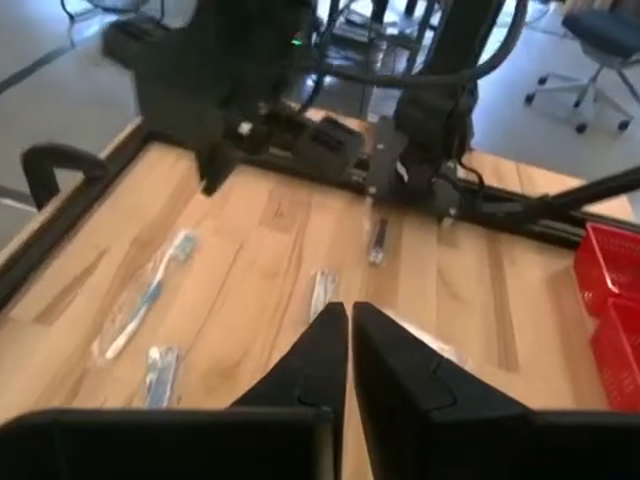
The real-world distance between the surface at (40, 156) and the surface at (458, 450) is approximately 556 mm.
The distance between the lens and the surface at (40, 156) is 480 mm.
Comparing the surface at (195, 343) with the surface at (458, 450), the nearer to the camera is the surface at (458, 450).
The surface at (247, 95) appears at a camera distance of 242 mm.
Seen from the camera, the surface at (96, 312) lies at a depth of 397 mm.
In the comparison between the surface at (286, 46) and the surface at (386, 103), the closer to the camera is the surface at (286, 46).
